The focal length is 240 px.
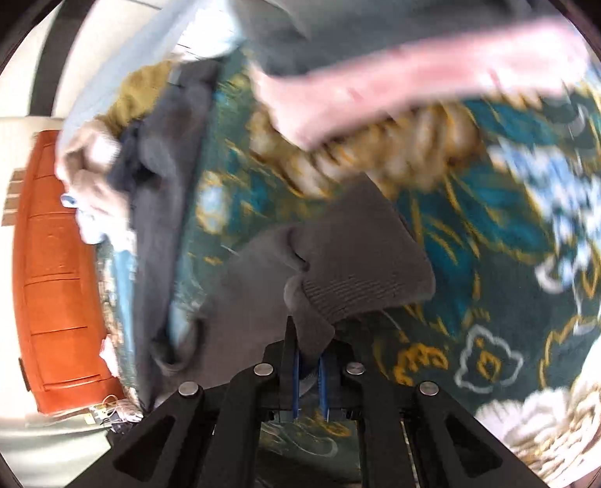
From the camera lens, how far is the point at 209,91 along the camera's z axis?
0.333 metres

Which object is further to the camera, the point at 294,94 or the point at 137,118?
the point at 137,118

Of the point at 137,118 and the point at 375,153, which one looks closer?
the point at 375,153

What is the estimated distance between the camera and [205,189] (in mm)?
308

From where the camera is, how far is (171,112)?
1.156ft

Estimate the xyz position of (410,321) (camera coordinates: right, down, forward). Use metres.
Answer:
(0.080, 0.055, 0.155)

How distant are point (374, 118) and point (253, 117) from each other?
0.521 feet

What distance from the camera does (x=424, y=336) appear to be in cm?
14.8

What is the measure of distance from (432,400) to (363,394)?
0.88 inches

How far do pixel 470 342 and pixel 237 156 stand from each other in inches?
11.75

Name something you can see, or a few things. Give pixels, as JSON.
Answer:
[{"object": "ribbed cuff", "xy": [368, 282]}]

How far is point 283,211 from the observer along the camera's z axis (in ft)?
0.755

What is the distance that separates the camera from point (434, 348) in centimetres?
14.2

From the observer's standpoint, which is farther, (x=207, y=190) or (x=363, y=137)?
(x=207, y=190)

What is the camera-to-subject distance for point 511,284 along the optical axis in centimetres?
11.0

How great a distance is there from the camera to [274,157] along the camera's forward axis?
0.238 meters

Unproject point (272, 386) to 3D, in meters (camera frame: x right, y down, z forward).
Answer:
(-0.010, 0.047, 0.070)

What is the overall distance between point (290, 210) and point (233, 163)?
110mm
